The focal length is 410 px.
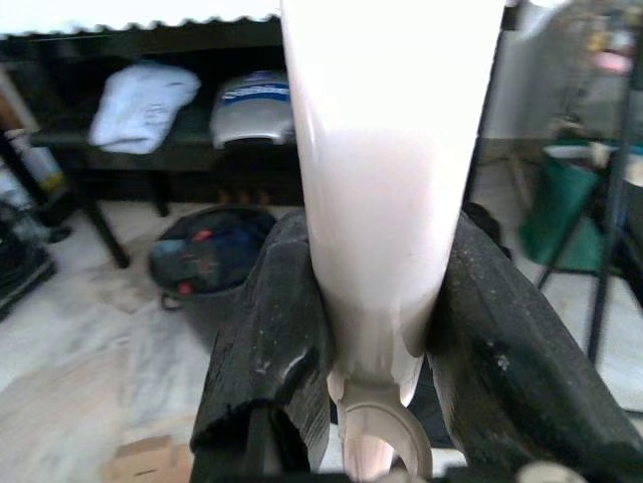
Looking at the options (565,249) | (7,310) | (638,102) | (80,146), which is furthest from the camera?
(7,310)

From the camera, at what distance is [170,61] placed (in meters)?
0.942

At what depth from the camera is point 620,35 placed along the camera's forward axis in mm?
984

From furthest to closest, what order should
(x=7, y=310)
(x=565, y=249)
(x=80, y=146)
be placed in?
1. (x=7, y=310)
2. (x=80, y=146)
3. (x=565, y=249)

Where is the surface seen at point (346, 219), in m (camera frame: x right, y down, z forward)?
(0.003, -0.002, 0.056)

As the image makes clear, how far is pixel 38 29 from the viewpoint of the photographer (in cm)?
84.3

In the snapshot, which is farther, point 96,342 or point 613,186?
point 96,342

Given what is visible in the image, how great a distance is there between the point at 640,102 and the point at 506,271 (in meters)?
0.692

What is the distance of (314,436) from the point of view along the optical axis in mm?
61

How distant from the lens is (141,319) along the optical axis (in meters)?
1.083

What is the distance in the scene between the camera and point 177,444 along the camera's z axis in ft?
2.687

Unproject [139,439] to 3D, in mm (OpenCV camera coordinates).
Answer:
(-389, 435, 849)

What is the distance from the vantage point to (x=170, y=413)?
0.882 metres

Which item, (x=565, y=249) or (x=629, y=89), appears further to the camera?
(x=565, y=249)

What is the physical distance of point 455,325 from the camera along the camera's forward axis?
2.38 inches

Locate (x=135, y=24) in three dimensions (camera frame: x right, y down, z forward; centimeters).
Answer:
(-37.2, -41.6, 79.8)

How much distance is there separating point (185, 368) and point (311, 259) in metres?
0.999

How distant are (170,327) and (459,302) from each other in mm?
1101

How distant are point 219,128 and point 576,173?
784 mm

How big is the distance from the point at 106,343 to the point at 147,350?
0.120m

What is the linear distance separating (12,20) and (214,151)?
49.8 centimetres

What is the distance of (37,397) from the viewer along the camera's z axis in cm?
93.7

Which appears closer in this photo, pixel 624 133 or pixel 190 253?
pixel 624 133
